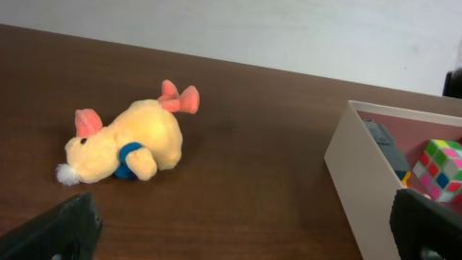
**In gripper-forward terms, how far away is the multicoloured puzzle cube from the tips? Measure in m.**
0.213

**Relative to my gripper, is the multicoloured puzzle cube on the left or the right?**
right

